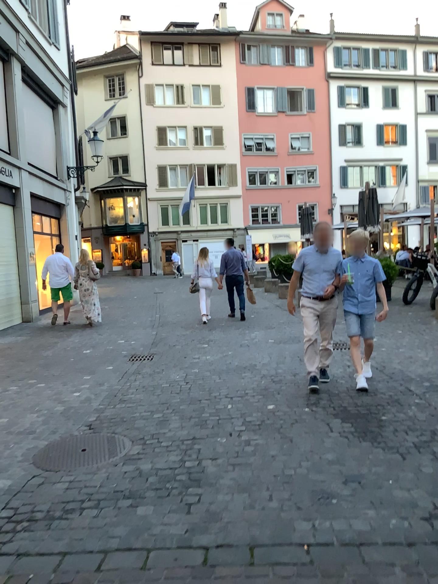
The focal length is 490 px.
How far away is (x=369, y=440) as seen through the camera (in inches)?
136

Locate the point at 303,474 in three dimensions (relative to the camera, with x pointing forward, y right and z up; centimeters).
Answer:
(295, 52, -115)

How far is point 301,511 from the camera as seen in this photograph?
2.53m

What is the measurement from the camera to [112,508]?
8.86ft

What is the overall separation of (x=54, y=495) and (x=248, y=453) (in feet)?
4.12

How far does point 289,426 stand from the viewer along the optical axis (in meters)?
3.79

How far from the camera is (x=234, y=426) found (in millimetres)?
3863

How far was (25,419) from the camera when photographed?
4.35 meters

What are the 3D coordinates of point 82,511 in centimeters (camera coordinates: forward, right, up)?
(271, -76, -126)

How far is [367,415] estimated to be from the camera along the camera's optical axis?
157 inches

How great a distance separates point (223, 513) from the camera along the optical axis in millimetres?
2553

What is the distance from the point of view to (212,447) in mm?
3473

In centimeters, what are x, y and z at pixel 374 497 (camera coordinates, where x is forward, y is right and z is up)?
(264, 85, -115)

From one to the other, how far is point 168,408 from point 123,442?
82 cm
